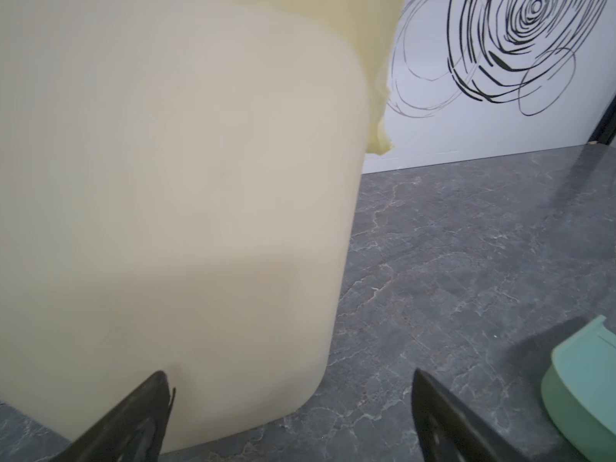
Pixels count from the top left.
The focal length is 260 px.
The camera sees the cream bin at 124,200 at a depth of 6.2 cm.
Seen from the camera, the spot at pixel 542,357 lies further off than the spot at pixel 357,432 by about 4.7 cm.
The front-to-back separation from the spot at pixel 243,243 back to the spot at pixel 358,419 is 10.3 cm.
